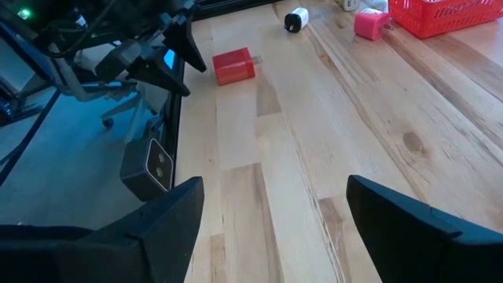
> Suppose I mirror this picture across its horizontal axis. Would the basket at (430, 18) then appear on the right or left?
Right
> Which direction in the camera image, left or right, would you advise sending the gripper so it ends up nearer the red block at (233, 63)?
Left
